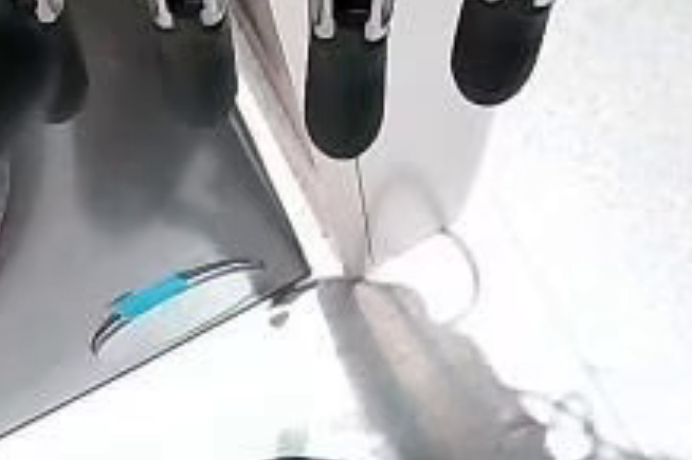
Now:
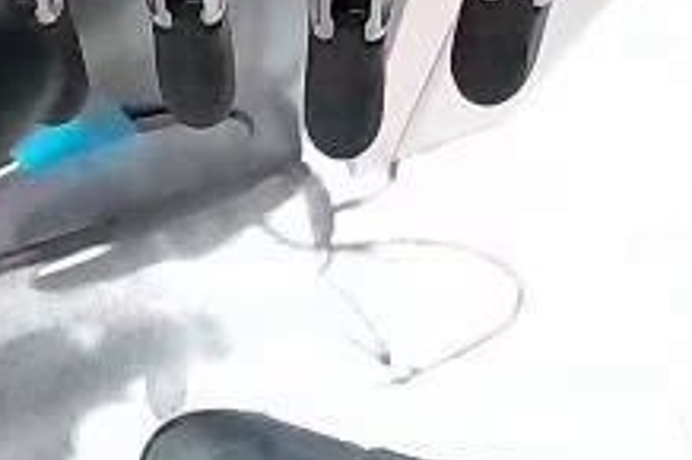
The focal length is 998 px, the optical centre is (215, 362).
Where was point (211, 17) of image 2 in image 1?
on the gripper
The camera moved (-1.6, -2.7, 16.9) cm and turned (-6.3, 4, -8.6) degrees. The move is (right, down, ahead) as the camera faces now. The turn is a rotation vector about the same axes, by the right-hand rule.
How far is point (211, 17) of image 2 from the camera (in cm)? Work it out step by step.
Same point in image 1: it moves with the camera, so can't triangulate
Estimated depth ≈ 16.9 cm
